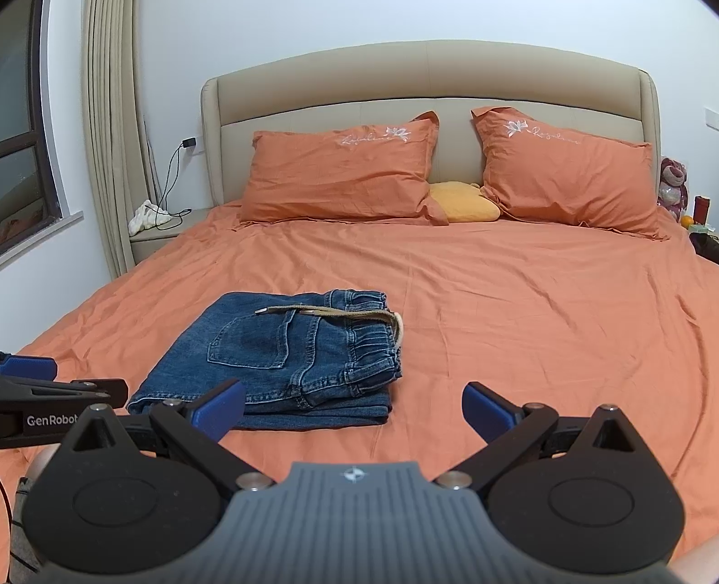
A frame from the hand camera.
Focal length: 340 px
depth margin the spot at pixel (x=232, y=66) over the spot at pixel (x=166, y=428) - 118 centimetres
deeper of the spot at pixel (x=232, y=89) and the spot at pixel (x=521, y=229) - The spot at pixel (x=232, y=89)
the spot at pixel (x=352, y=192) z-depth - 99 centimetres
